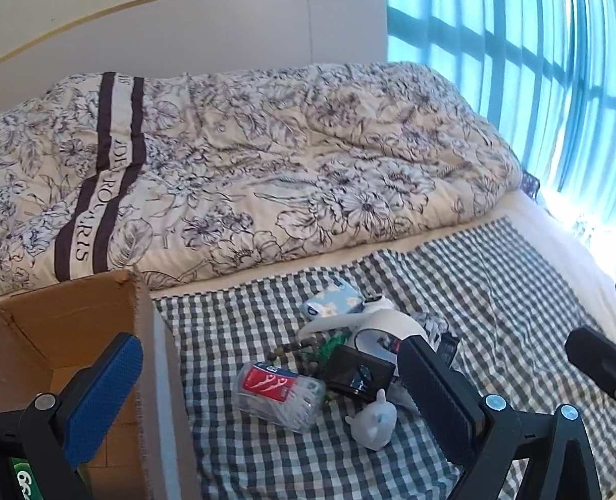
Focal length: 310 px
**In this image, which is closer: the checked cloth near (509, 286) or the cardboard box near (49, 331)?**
the cardboard box

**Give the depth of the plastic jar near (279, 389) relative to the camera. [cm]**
28.9 centimeters

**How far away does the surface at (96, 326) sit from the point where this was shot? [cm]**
31.0 centimeters

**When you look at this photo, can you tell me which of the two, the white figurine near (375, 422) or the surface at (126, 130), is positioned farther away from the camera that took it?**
the surface at (126, 130)

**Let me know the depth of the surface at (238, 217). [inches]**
20.0 inches

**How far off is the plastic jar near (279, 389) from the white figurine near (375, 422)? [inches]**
4.0 inches

